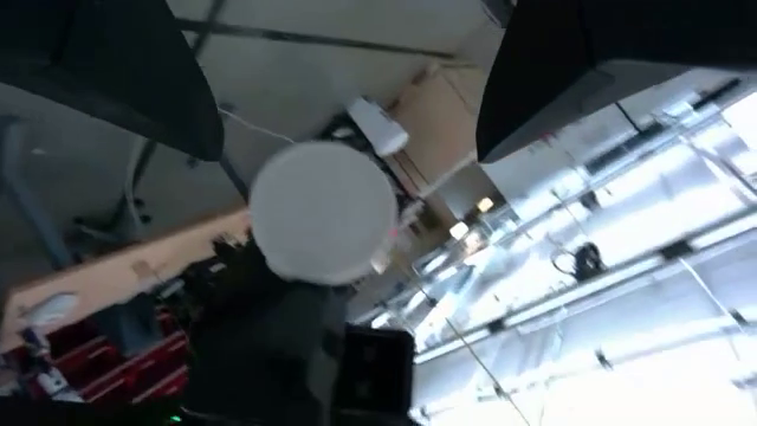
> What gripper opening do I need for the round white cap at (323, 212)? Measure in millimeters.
44 millimetres
